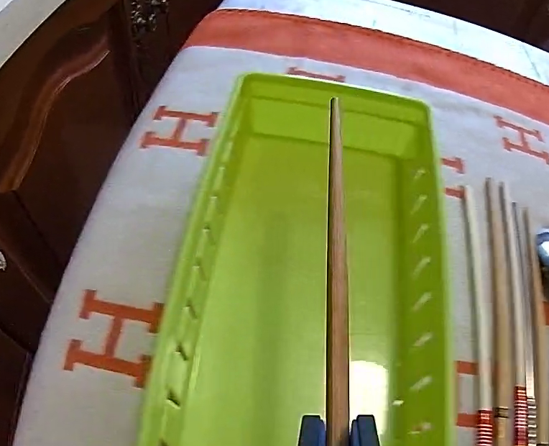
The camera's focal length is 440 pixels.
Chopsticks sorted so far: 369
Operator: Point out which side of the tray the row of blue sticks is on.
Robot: The right side, but they're mostly tan, not blue.
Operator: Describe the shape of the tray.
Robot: The tray is a long rectangle with raised sides and rounded corners.
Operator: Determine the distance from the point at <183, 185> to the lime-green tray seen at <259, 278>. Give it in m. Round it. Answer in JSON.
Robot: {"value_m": 0.08}
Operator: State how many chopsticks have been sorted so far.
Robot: 369 chopsticks
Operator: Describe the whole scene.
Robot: A gripper holds a thin wooden stick over an empty lime-green tray. The tray sits on a pale cloth with an orange band and H-shaped marks, and more sticks lie in a row to its right. Dark wooden cabinet doors are visible on the left.
